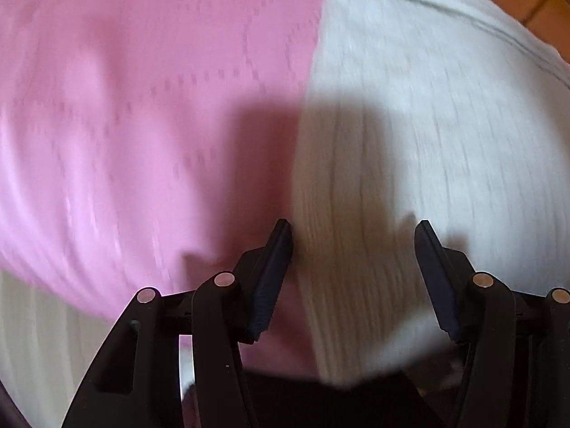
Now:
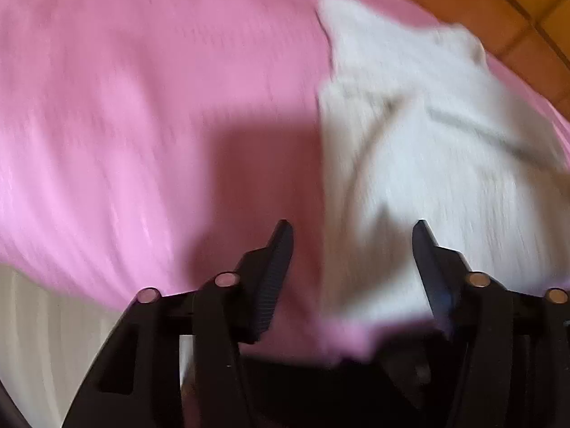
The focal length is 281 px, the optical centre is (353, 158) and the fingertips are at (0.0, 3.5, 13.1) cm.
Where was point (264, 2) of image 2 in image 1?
out of view
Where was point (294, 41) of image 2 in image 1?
out of view
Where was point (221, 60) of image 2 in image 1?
[195, 26]
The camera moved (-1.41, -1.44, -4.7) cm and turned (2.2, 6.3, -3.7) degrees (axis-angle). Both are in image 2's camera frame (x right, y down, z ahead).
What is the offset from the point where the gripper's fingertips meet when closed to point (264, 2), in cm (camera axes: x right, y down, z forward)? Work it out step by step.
Same point in image 1: out of view, so can't triangulate
Depth by eye ≈ 24.2 cm
Right of the camera ≈ -9.0 cm
Down from the camera ≈ -15.8 cm
Offset = (right, down, depth) - fingertips = (-9.0, -15.8, 24.2) - (0.0, 3.5, 13.1) = (-9.0, -19.3, 11.1) cm
If I closed now, would that point be between the fingertips? no
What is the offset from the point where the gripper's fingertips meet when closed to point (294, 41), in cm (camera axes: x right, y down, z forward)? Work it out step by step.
Same point in image 1: out of view, so can't triangulate
Depth by eye ≈ 23.2 cm
Right of the camera ≈ -5.2 cm
Down from the camera ≈ -10.5 cm
Offset = (right, down, depth) - fingertips = (-5.2, -10.5, 23.2) - (0.0, 3.5, 13.1) = (-5.2, -14.0, 10.1) cm
If I closed now, would that point be between the fingertips? no
